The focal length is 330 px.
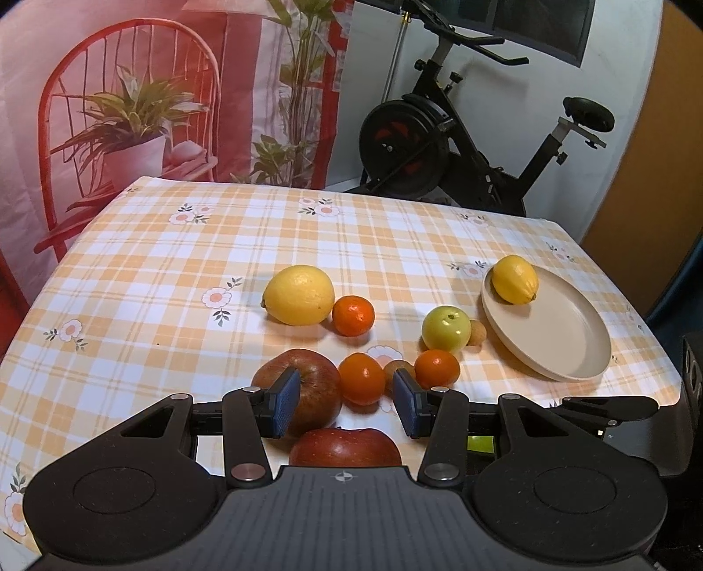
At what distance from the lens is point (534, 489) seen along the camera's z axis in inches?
1.87

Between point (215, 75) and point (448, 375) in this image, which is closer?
point (448, 375)

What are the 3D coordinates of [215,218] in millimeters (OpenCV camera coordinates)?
(-180, -110, 425)

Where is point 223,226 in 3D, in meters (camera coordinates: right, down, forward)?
(-0.162, -0.095, 0.413)

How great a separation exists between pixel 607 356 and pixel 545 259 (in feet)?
0.774

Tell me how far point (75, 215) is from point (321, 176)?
0.852 m

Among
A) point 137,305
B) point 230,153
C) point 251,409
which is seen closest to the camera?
point 251,409

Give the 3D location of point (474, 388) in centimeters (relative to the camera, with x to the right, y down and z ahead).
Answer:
(12.1, 8.6, 28.2)

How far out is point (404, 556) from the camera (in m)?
0.038

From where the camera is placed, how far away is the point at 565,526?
37 millimetres

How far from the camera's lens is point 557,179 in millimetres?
1183

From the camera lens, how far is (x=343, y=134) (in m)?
1.506

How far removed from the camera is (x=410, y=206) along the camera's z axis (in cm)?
53.9

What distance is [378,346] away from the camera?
306 millimetres

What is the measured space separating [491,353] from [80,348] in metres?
0.417

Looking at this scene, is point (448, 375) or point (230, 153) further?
point (230, 153)

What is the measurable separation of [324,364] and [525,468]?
0.174m

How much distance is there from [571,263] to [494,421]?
56.0 cm

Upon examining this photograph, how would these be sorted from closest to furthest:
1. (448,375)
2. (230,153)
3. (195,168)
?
(448,375), (195,168), (230,153)

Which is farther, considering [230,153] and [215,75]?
[230,153]

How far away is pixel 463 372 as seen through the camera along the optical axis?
0.295 meters

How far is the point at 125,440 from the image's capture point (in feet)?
0.200

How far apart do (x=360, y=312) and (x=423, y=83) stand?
129.8cm
